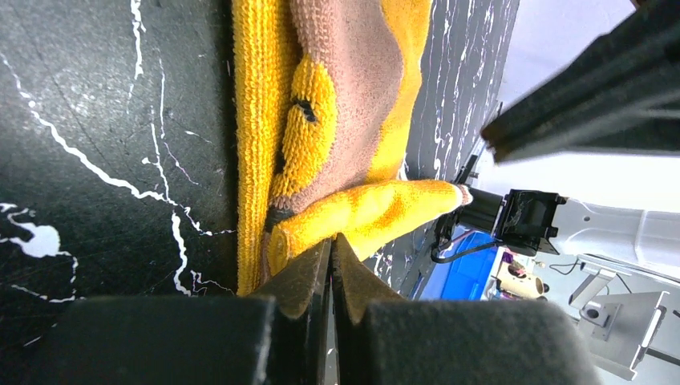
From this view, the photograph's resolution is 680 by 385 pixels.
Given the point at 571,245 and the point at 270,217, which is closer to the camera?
the point at 270,217

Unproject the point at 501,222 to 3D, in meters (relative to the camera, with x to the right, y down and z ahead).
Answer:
(0.245, 0.039, 0.503)

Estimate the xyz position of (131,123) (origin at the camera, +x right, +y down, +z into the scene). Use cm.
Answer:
(-4.3, -1.5, 7.3)

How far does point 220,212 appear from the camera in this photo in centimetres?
10.4

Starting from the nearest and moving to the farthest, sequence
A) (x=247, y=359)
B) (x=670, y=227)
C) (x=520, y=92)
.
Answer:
(x=247, y=359), (x=670, y=227), (x=520, y=92)

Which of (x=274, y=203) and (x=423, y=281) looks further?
(x=423, y=281)

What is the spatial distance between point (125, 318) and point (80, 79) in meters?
0.051

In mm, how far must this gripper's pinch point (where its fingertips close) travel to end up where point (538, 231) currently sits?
410

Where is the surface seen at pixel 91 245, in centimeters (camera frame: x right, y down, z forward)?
(-5.1, 1.0, 7.3)

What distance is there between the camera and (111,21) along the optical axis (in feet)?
0.210

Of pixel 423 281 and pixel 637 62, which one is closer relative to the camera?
pixel 637 62

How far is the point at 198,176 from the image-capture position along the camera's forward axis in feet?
0.303

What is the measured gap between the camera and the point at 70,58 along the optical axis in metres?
0.060

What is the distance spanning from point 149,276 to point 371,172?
0.103 metres

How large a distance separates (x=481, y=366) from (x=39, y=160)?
7.5cm

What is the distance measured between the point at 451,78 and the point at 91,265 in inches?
11.84

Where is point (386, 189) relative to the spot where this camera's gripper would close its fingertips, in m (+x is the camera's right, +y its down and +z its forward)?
(0.025, -0.022, 0.007)

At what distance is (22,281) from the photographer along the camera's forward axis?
0.064 metres

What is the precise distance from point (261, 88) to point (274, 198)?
0.112 feet

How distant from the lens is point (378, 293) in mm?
82

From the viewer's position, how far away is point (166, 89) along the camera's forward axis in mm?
78

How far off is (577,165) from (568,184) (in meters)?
0.051

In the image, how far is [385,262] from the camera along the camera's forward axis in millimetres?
287

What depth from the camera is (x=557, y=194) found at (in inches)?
18.24

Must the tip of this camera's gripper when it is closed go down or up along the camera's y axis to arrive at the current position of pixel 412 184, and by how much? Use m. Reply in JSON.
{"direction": "up", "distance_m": 0.024}

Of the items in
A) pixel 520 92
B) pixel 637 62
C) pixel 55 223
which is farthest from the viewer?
pixel 520 92

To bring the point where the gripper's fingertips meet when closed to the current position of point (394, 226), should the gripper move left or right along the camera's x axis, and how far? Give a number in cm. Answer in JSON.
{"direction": "right", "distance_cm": 3.1}
